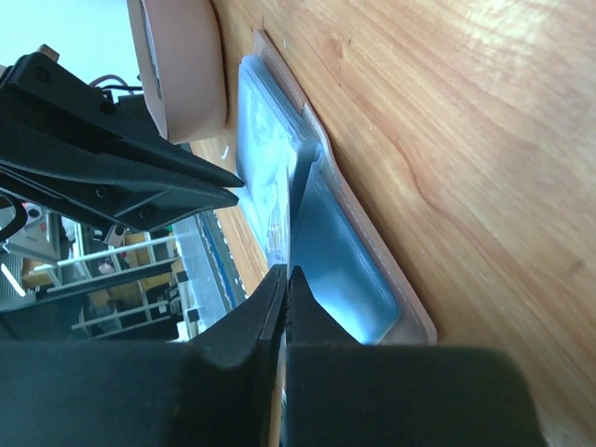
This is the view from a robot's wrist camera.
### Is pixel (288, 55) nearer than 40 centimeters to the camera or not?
Yes

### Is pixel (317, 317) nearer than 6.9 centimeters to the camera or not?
No

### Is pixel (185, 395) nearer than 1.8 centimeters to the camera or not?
No

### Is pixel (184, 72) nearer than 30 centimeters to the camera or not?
Yes

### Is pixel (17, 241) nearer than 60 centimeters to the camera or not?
No

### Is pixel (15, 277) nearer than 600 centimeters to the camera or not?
Yes

